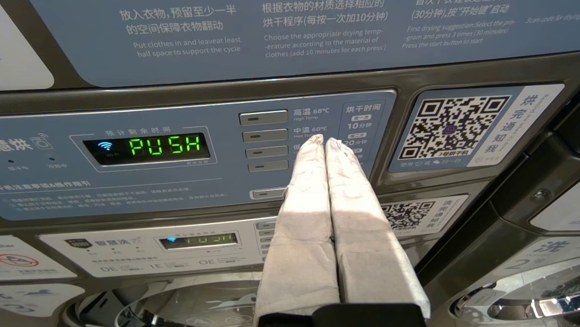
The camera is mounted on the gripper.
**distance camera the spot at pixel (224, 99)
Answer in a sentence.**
The camera sees the spot at pixel (224, 99) at a depth of 17.3 cm.

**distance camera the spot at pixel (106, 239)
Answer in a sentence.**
The camera sees the spot at pixel (106, 239) at a depth of 28.5 cm.

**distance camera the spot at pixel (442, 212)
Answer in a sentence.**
The camera sees the spot at pixel (442, 212) at a depth of 33.1 cm.

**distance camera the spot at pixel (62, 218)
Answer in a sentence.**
The camera sees the spot at pixel (62, 218) at a depth of 24.9 cm.

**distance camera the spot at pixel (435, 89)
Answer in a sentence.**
The camera sees the spot at pixel (435, 89) at a depth of 19.1 cm.

